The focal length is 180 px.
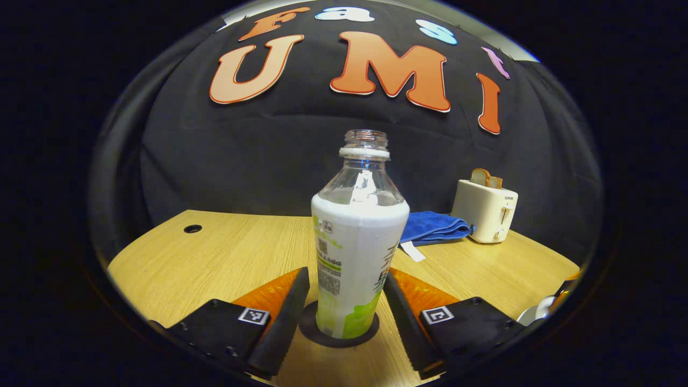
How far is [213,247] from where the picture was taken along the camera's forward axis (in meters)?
0.27

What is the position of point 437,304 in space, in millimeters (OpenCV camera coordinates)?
(57, 75, 73)

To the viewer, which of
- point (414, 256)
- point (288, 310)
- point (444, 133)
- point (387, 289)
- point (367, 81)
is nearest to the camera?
point (288, 310)

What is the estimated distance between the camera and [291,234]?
378 millimetres

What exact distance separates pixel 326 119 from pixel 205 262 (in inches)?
17.80

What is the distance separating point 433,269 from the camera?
26.0 cm

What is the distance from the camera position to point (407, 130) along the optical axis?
42.4cm

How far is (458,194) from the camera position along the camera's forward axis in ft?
1.63

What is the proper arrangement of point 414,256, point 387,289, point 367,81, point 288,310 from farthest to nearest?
point 367,81, point 414,256, point 387,289, point 288,310

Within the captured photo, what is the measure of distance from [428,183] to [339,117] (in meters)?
0.35

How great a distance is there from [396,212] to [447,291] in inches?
9.24

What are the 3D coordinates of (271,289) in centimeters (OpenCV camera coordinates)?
(-5.3, 7.6, 10.0)

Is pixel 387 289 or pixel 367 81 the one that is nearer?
pixel 387 289

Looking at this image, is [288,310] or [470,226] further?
[470,226]

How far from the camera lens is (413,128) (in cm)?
42.3

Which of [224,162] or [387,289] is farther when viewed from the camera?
[224,162]

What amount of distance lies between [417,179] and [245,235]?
500mm

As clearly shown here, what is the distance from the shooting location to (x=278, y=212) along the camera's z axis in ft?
1.57

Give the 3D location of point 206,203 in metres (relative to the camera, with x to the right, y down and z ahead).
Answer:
(-0.457, 0.027, 0.437)

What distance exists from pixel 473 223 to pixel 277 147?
594 millimetres

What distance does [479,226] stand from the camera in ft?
1.16

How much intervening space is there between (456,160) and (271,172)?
56.8cm

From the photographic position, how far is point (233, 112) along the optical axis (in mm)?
358
